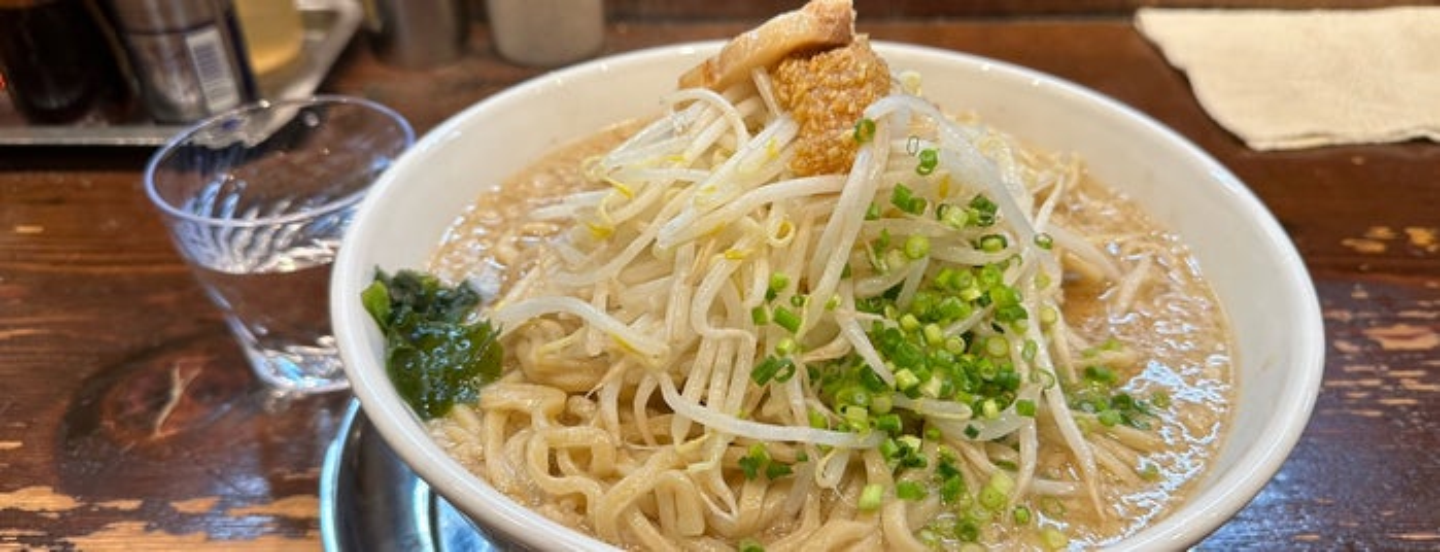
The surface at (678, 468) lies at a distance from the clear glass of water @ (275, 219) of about 5.9 inches.
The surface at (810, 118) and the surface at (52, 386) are 9.1 inches apart.
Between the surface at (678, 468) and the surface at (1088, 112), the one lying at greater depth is the surface at (1088, 112).
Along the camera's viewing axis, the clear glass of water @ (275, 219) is 14.5 inches out.
